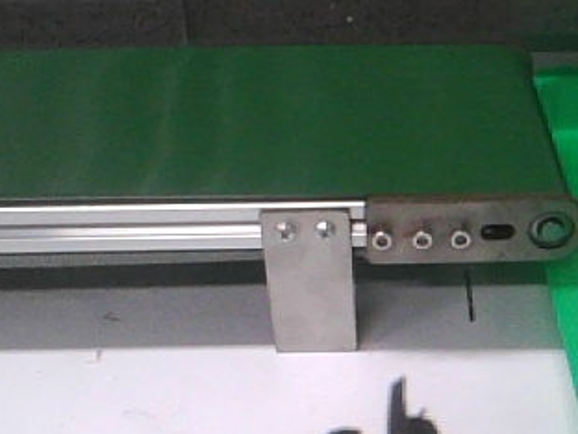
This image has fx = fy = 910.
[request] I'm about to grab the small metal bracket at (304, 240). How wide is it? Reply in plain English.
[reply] 1.3in, roughly.
